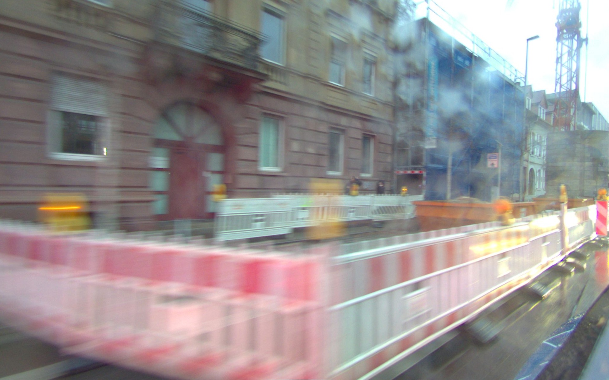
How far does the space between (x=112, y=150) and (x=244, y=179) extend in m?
3.69

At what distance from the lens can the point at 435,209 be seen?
716 centimetres

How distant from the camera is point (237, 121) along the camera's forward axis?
982 centimetres

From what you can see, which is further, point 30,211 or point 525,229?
point 30,211

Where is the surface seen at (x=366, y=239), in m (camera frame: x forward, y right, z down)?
(10.90, 2.29, 1.78)

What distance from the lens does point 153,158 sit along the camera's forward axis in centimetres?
895

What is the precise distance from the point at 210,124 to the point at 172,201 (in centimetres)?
260

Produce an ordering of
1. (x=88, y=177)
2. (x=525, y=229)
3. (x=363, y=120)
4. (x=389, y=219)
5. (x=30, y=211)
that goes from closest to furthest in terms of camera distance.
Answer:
(x=525, y=229), (x=30, y=211), (x=88, y=177), (x=389, y=219), (x=363, y=120)

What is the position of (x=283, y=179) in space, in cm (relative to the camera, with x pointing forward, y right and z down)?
(1101, -58, -22)

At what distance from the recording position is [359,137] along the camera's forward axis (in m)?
13.8

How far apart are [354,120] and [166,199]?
8165 millimetres

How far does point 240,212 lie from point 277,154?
477cm

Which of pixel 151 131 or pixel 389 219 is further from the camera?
pixel 389 219

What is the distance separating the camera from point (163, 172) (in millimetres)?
9172

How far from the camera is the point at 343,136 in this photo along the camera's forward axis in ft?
44.2

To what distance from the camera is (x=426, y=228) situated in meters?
7.51

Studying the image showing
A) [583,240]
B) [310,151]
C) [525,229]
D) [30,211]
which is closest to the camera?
[525,229]

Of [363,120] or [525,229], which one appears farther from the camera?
[363,120]

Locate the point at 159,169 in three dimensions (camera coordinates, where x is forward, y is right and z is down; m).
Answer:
(9.07, -4.05, -0.48)

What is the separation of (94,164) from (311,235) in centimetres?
565

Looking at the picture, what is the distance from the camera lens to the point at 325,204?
31.7 feet

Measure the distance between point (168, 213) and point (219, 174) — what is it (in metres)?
1.98

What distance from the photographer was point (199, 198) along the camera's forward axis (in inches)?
388
